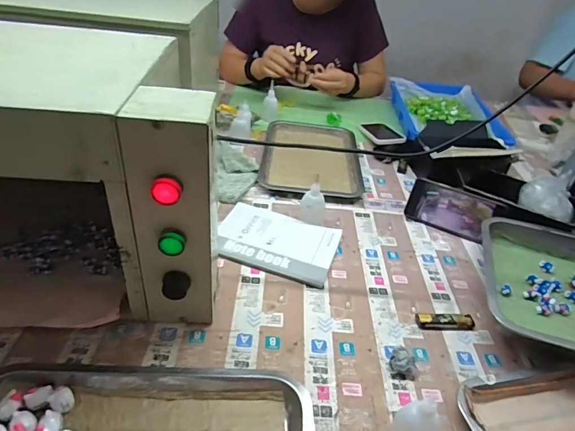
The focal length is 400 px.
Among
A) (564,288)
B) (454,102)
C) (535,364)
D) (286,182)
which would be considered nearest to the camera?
(535,364)

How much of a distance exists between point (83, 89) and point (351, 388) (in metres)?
0.43

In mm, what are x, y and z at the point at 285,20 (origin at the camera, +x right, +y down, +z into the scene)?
(-5, -536, 1110)

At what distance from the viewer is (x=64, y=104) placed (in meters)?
0.36

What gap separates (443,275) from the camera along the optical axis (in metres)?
0.64

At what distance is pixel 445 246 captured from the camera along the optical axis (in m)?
0.70

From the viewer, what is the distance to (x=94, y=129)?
360mm

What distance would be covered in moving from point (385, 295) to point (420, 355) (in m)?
0.10

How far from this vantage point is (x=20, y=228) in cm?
59.7

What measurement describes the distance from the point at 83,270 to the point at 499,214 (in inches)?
25.81

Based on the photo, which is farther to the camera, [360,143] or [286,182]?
[360,143]

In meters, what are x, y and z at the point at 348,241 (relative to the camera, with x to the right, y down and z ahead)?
(0.102, 0.044, 0.679)

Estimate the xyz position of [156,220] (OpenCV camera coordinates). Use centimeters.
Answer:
(-13.6, 0.5, 42.1)

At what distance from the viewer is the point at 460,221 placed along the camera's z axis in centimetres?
71.4

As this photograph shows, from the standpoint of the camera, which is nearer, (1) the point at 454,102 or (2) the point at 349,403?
(2) the point at 349,403

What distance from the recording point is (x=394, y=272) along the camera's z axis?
63.6cm

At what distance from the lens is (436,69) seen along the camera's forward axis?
1.94m

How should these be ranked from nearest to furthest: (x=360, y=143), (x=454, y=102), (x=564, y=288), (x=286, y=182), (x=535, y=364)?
(x=535, y=364) < (x=564, y=288) < (x=286, y=182) < (x=360, y=143) < (x=454, y=102)

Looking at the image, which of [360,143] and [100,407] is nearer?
[100,407]

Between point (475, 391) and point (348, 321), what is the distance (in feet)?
0.56

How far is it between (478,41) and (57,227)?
1.82 m

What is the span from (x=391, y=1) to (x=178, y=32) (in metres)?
1.61

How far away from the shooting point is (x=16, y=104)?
1.143ft
